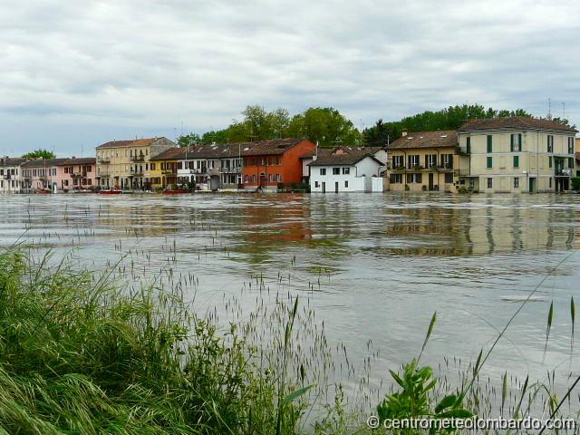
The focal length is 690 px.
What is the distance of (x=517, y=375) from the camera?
6770mm

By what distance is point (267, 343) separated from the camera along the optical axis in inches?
310

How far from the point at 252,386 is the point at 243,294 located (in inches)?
211

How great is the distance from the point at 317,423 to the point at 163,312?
121 inches

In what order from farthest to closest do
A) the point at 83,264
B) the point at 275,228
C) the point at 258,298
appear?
the point at 275,228 → the point at 83,264 → the point at 258,298

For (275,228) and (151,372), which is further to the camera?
(275,228)

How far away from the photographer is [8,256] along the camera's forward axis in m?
8.99

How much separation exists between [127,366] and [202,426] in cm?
121

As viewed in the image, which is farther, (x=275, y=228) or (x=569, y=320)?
(x=275, y=228)

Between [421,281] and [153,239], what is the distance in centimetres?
1049

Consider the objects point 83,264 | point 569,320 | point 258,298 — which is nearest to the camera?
point 569,320

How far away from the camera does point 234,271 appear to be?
539 inches

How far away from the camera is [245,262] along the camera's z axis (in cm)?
1513

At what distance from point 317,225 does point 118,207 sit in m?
23.3

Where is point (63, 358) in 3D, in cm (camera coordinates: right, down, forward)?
(-188, 117, 578)

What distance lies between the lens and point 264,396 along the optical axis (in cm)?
551

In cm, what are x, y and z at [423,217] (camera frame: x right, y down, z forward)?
(607, 2, 3156)

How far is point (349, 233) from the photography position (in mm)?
23172

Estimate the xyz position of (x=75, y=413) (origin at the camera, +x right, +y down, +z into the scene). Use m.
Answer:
(-1.38, 1.27, 4.48)

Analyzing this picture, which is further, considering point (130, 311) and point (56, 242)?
point (56, 242)

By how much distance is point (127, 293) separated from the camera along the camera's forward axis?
1046cm

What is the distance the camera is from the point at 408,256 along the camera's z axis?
53.0ft

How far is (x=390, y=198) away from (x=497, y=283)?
186 ft
